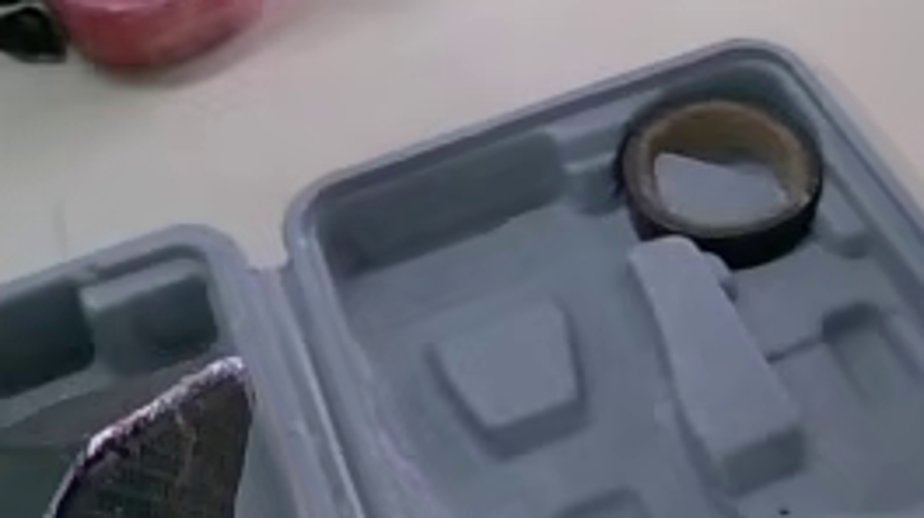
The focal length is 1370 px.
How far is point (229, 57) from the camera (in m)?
0.352
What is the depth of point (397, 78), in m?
0.341
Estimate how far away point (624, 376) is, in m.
0.271
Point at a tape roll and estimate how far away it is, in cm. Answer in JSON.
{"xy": [719, 173], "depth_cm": 29.9}
